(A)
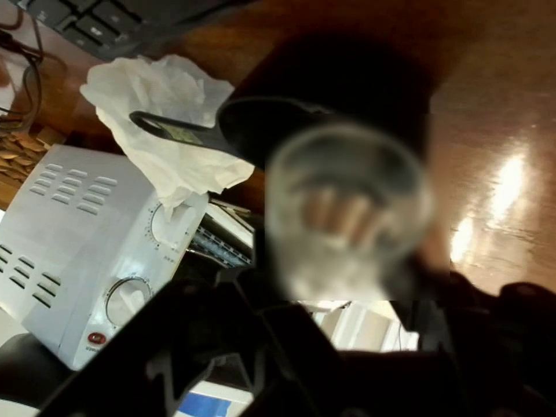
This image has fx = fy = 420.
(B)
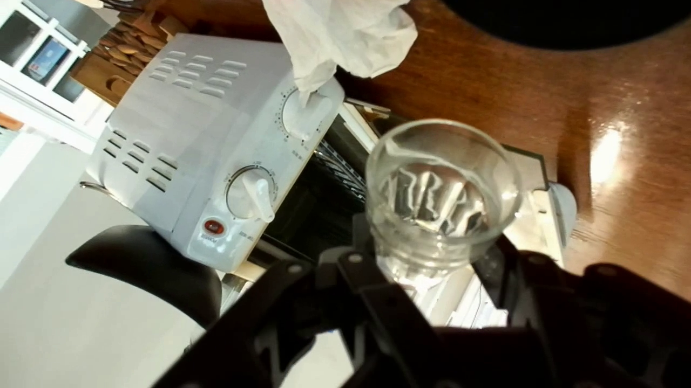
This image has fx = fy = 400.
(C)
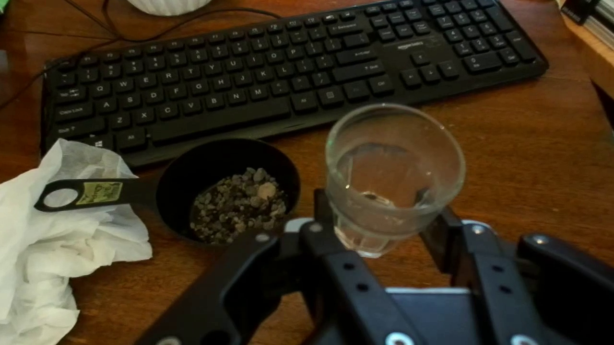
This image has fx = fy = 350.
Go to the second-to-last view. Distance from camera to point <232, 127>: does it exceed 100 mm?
Yes

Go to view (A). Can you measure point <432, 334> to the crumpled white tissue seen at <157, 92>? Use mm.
165 mm

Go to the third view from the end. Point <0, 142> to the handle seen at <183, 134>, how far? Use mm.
479 mm

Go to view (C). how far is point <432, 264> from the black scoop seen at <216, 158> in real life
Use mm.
168 mm

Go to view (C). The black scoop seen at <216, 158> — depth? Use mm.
253 mm

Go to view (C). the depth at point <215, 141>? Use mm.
244 mm

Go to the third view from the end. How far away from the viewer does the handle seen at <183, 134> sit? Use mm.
214 mm

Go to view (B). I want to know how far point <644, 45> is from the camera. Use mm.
169 mm

